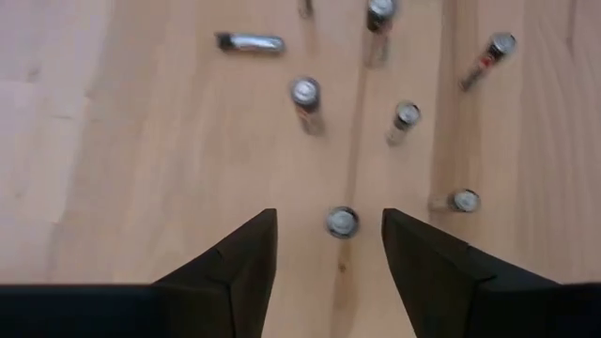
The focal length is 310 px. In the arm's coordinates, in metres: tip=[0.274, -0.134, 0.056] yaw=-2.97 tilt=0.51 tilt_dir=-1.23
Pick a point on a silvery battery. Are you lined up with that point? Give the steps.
Silvery battery: pixel (341, 220)
Spot straight below the gripper: (331, 224)
Gap right in the picture ≈ 0.003 m
Gap up in the picture ≈ 0.002 m
Picture right, in the arm's axes = (cos(yaw), sin(yaw)) = (cos(-2.97), sin(-2.97)) = (-0.985, -0.171)
Picture up, in the arm's axes = (-sin(yaw), cos(yaw)) = (0.171, -0.985)
Move = gap right × picture right + gap up × picture up = 0.003 × (-0.985, -0.171) + 0.002 × (0.171, -0.985) = (-0.003, -0.002) m
Goal = tip + move = (0.274, -0.134) + (-0.003, -0.002) = (0.271, -0.136) m
Distance to move = √((-0.003)² + (-0.002)²) = 0.004 m
Lined up (within 0.02 m)? 0.004 < 0.02, so yes
